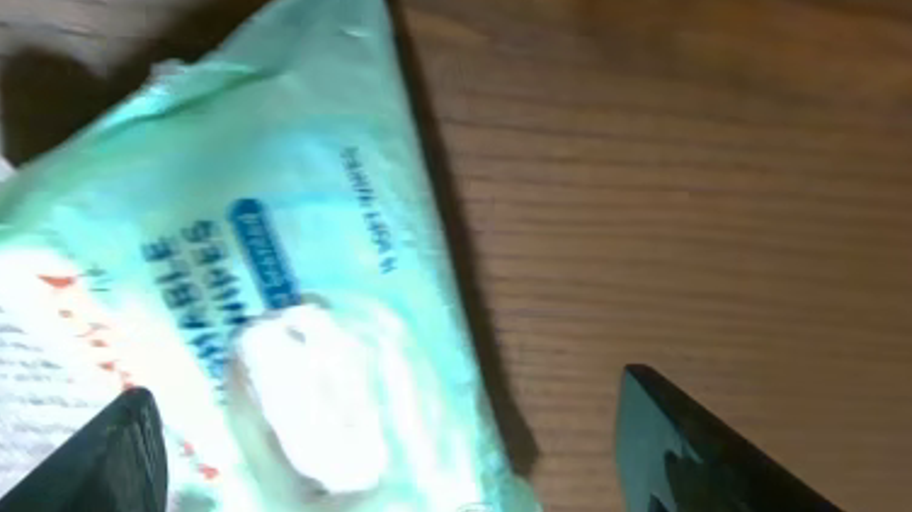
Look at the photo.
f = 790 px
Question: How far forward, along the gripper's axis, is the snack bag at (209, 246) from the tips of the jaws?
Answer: 2.2 cm

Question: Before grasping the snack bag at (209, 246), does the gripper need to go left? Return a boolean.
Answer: True

